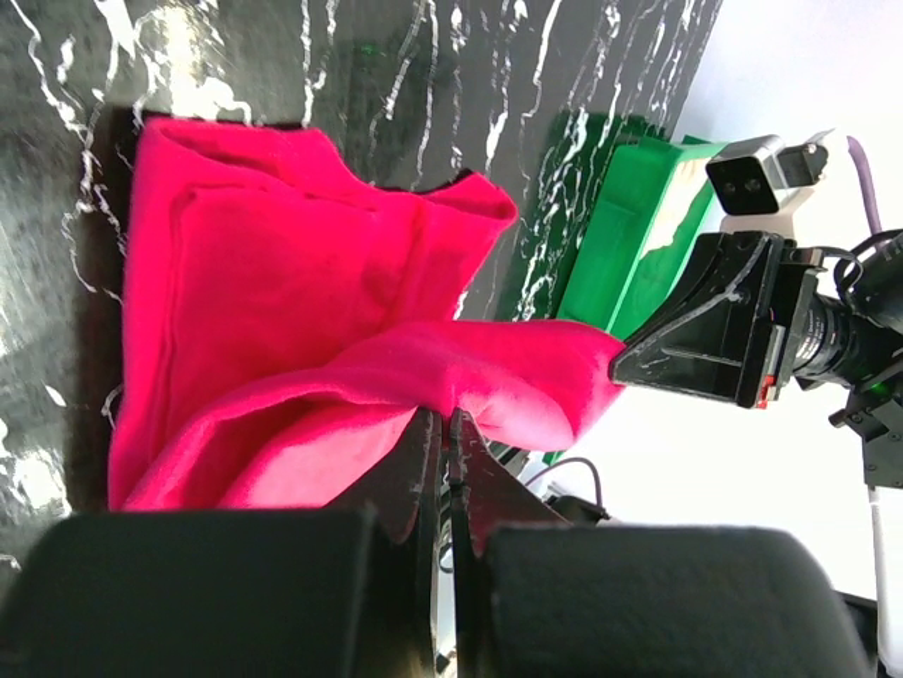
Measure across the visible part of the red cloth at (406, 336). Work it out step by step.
Physical size ≈ 23.4 cm
Edge pixels: (125, 312), (614, 354)
Apparent size = √((614 − 125)² + (354 − 312)²) = 491 px
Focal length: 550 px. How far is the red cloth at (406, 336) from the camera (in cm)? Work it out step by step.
Depth = focal length × physical size / apparent size = 550 × 23.4 / 491 = 26.2 cm
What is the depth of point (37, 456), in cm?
19.9
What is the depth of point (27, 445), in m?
0.194
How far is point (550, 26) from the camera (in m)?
0.332
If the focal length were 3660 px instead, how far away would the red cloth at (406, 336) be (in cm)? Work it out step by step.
Depth = focal length × physical size / apparent size = 3660 × 23.4 / 491 = 174.4 cm
